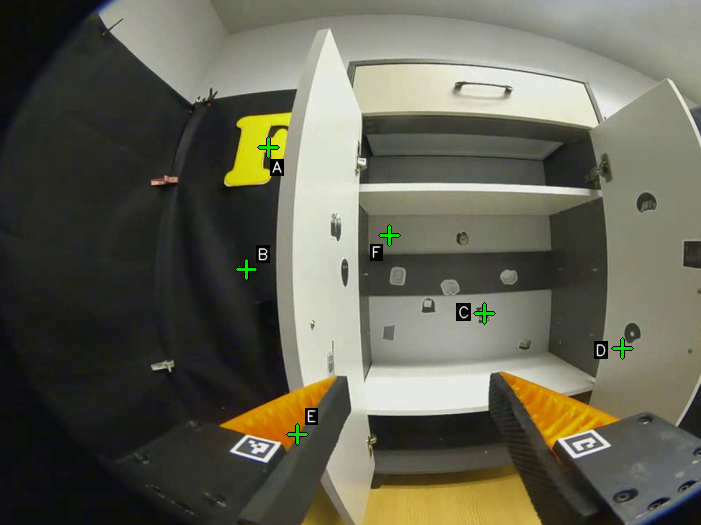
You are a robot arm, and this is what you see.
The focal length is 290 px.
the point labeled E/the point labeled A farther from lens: the point labeled A
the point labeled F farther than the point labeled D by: 40.5 centimetres
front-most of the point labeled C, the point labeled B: the point labeled C
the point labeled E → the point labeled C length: 62.7 centimetres
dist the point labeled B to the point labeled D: 89.3 centimetres
